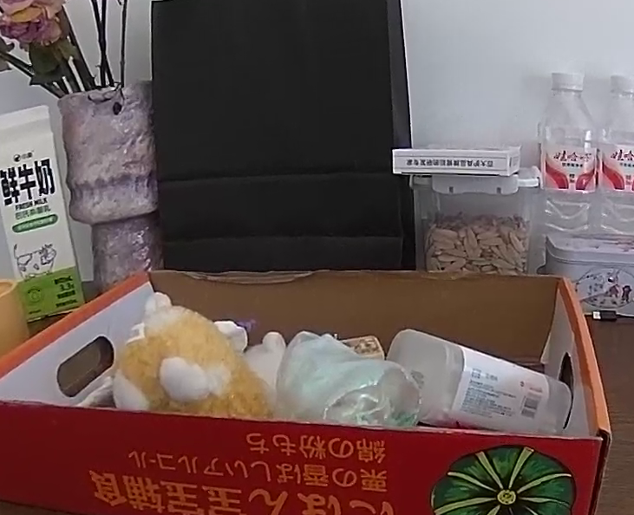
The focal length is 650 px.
The surface at (526,400) is how far from the surface at (199,56)? Answer: ~48.3 cm
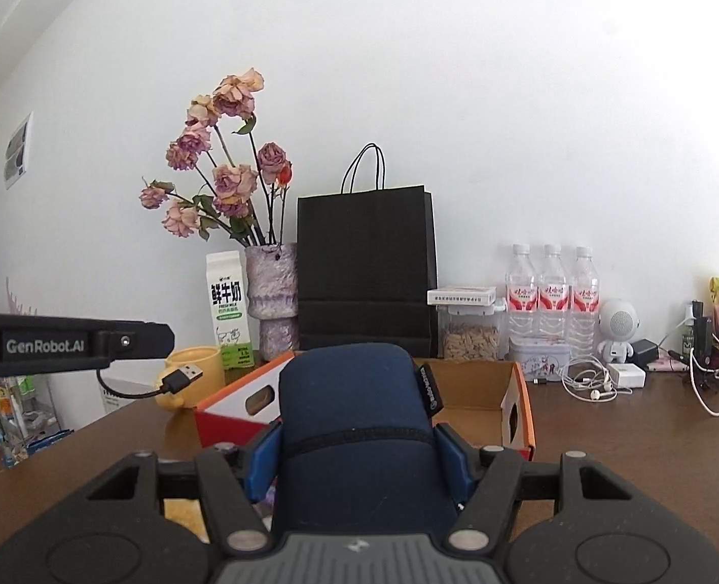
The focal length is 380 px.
The surface at (431,465) is how far from the surface at (156,88)? Answer: ~126.1 cm
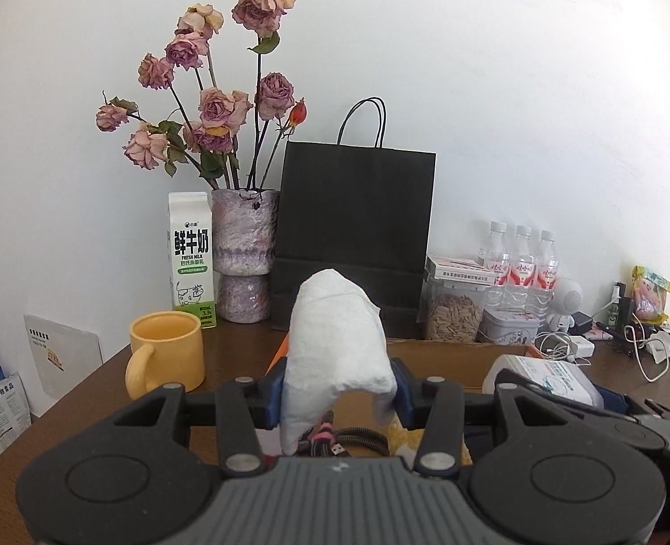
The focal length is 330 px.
The surface at (318,176) is how far from the surface at (499,117)? Answer: ~40.6 cm
